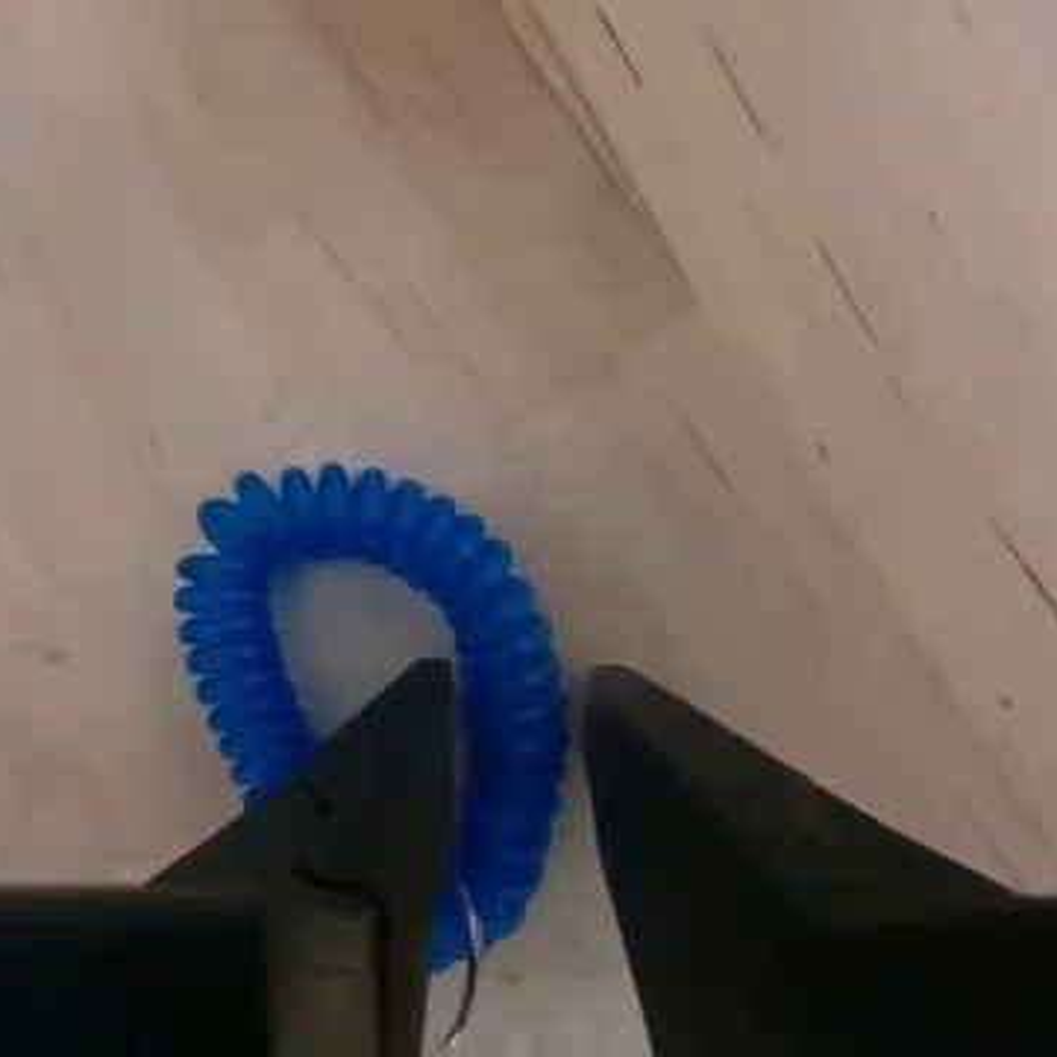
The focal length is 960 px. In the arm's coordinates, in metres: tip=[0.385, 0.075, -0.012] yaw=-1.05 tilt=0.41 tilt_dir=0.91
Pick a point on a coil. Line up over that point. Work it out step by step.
Coil: pixel (515, 770)
Spot straight below the gripper: (538, 696)
Gap right in the image ≈ -0.003 m
Gap up in the image ≈ -0.007 m
Image right, in the arm's axes = (cos(yaw), sin(yaw)) = (cos(-1.05), sin(-1.05)) = (0.498, -0.867)
Image up, in the arm's axes = (-sin(yaw), cos(yaw)) = (0.867, 0.498)
Move = gap right * image right + gap up * image up = -0.003 * (0.498, -0.867) + (-0.007) * (0.867, 0.498) = (-0.008, -0.001) m
New position = tip + move = (0.385, 0.075) + (-0.008, -0.001) = (0.377, 0.074) m
Distance to move = sqrt((-0.008)^2 + (-0.001)^2) = 0.008 m
Lined up before moving (within 0.02 m)? 0.008 < 0.02, so yes
